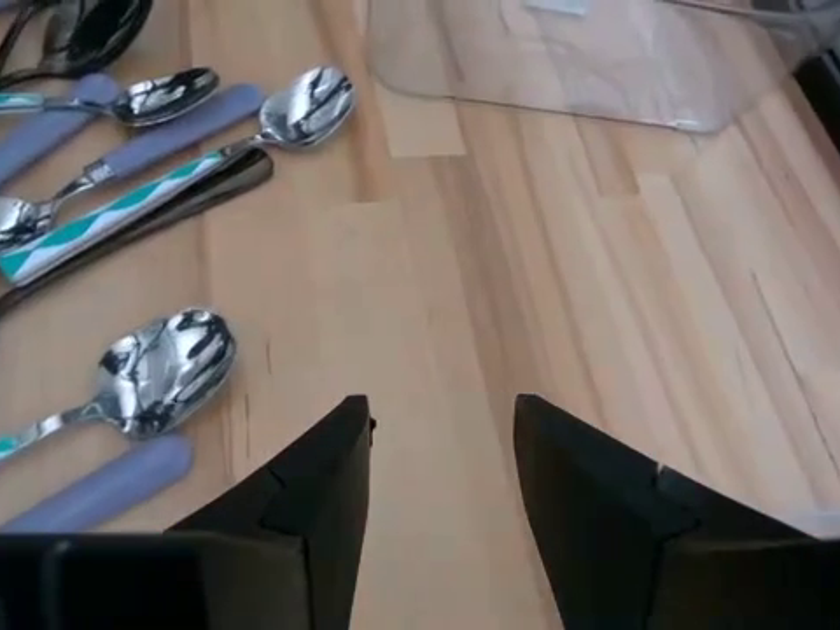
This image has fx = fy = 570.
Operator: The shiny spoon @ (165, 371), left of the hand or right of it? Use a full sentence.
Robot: The lateral correction needed for the shiny spoon @ (165, 371) is to the left.
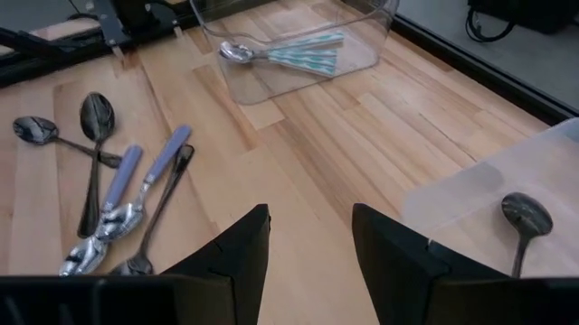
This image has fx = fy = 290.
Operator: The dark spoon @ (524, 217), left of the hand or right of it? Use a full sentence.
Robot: The lateral correction needed for the dark spoon @ (524, 217) is to the right.
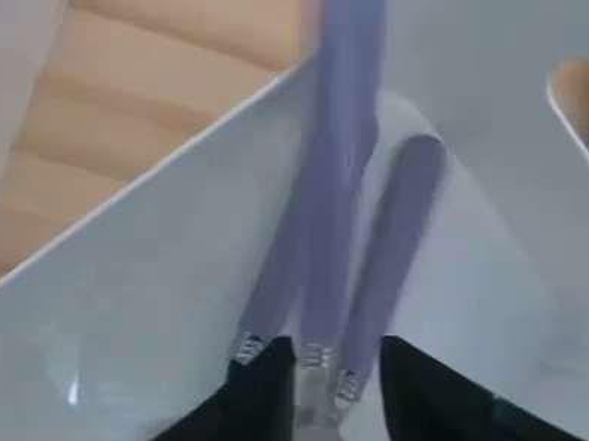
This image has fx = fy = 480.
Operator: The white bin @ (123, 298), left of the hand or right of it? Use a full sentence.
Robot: The lateral correction needed for the white bin @ (123, 298) is to the left.
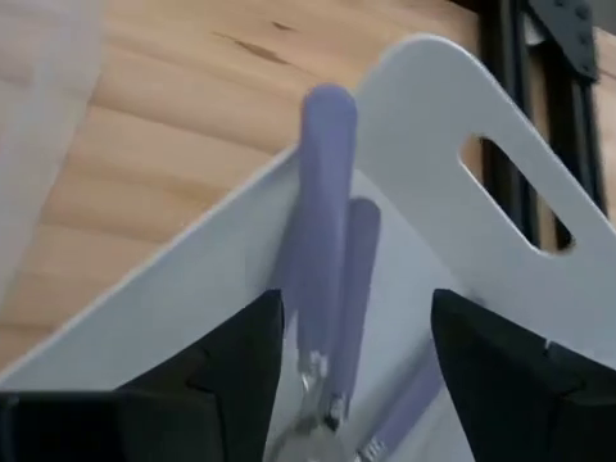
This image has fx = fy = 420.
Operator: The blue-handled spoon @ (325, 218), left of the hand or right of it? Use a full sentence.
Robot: The lateral correction needed for the blue-handled spoon @ (325, 218) is to the left.
